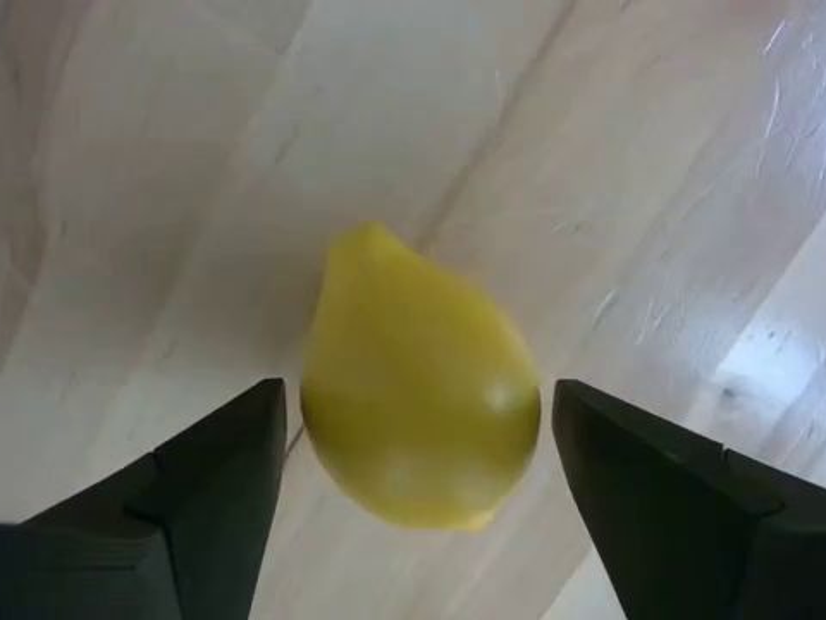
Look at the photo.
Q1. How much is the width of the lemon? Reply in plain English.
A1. Approximately 0.048 m.

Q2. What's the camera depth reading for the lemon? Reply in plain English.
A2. 0.096 m, roughly.

